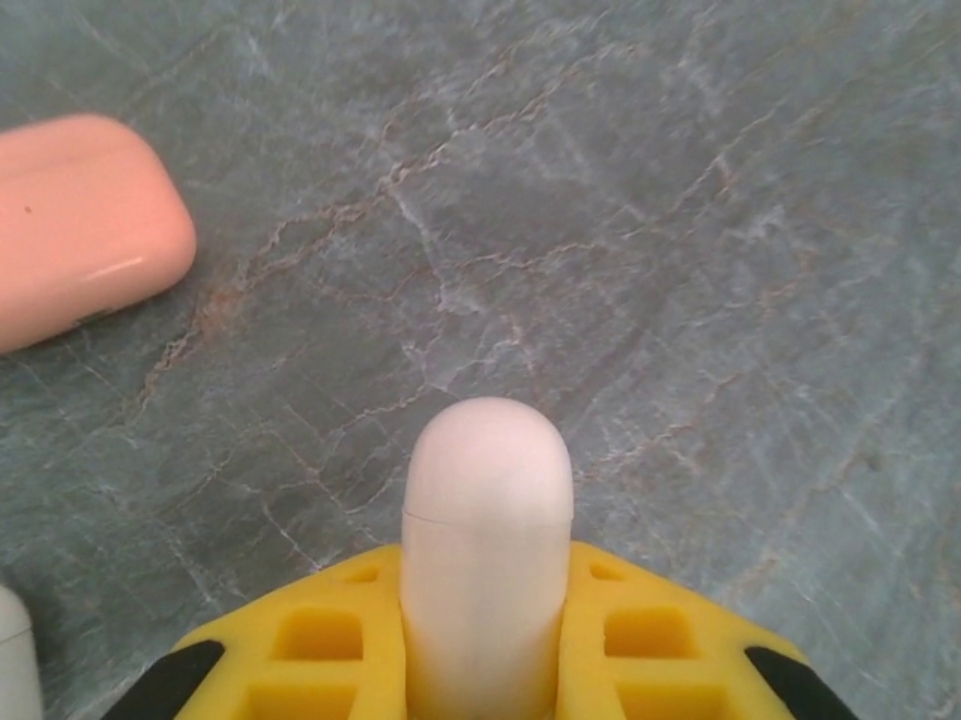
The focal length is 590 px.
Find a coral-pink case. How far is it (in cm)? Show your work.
Position in the image: (74, 227)
Endpoints: (98, 116), (98, 311)
Span in the image = 311 - 116 = 195 px
Physical span ~ 4.6 cm
Distance = focal length * physical span / span in the image = 590 * 4.6 / 195 = 13.9 cm
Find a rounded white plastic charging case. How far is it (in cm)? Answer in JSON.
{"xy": [487, 554], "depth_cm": 6.5}
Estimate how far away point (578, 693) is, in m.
0.055
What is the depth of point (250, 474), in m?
0.148
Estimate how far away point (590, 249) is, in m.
0.202
